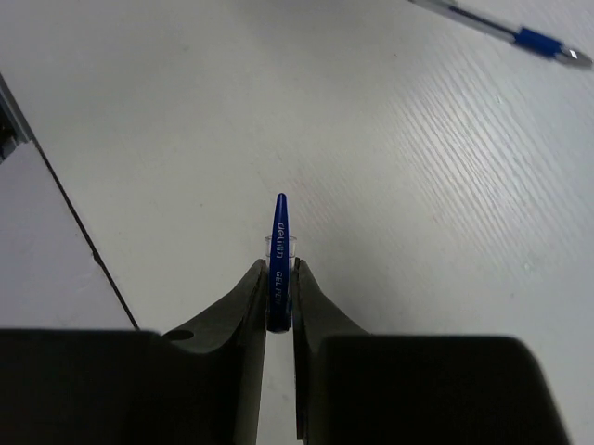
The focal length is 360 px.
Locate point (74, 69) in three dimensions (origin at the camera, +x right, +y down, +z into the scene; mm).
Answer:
(-232, -165, 374)

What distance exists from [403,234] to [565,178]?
0.378 feet

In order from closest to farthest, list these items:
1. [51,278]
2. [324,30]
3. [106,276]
[324,30]
[106,276]
[51,278]

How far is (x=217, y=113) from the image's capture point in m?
0.327

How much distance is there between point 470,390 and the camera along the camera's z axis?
0.031 meters

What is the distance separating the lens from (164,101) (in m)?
0.343

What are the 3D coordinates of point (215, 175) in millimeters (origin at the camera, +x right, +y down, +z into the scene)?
(-74, -48, 331)

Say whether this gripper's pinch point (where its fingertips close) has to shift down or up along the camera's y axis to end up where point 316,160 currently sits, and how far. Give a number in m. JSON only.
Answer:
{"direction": "up", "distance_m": 0.072}

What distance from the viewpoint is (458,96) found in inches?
10.42

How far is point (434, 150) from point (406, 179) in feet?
0.097

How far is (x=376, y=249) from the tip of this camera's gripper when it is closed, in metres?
0.158

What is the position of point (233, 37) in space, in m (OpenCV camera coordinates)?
(-0.056, -0.167, 0.317)

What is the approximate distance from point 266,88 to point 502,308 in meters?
0.256

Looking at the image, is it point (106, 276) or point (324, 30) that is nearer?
point (324, 30)

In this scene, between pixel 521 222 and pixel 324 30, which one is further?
pixel 324 30

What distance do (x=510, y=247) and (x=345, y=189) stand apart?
128 millimetres

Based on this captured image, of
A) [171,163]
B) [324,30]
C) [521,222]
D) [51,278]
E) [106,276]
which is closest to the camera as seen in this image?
[521,222]

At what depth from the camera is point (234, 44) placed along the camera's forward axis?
31.7cm

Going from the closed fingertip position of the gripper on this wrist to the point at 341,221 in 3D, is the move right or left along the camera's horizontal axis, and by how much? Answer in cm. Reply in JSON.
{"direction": "right", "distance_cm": 4.2}

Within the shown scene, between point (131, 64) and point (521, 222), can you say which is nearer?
point (521, 222)

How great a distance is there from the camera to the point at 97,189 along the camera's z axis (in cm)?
37.5

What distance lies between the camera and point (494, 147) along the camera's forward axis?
26.0cm

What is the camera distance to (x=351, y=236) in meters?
0.297

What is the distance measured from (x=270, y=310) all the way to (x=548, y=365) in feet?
0.803

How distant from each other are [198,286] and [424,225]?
0.692 ft

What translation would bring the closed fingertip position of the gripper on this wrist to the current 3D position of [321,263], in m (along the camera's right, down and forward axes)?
(0.027, 0.013, 0.157)

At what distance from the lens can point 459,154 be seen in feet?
0.876
